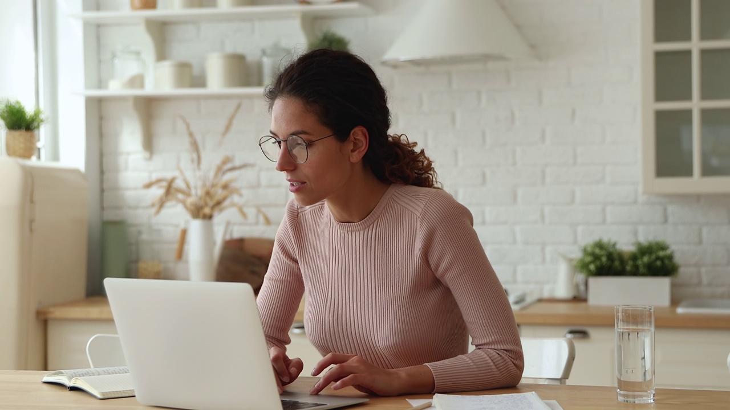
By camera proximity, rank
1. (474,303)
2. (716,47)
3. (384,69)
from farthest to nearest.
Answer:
(384,69), (716,47), (474,303)

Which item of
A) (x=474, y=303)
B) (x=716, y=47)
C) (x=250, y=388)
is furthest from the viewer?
(x=716, y=47)

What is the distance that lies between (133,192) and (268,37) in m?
0.94

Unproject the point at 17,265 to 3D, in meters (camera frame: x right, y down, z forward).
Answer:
(-1.30, 0.22, 3.08)

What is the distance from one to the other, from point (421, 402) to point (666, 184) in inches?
75.0

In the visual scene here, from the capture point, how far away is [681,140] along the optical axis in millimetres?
2986

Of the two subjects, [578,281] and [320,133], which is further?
[578,281]

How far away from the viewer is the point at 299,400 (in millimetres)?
1427

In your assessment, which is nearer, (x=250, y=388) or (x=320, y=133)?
(x=250, y=388)

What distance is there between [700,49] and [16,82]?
282cm

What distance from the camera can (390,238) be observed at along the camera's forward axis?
1732 mm

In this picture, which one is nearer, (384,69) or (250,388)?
(250,388)

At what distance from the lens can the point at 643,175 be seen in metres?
2.99

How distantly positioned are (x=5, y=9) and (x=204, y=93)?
0.96 metres

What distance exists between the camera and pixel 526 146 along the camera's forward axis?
133 inches

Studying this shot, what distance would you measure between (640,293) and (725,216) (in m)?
0.51

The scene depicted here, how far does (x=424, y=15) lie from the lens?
317 centimetres

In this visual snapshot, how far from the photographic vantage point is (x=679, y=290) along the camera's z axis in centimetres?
327

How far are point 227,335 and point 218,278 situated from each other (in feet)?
7.25

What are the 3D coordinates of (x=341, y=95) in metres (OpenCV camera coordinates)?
(-0.05, -0.23, 1.70)

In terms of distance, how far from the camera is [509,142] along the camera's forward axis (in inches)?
134

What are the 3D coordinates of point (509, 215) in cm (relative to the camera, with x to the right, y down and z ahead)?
(60, 4, 341)

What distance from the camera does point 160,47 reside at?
3695 mm
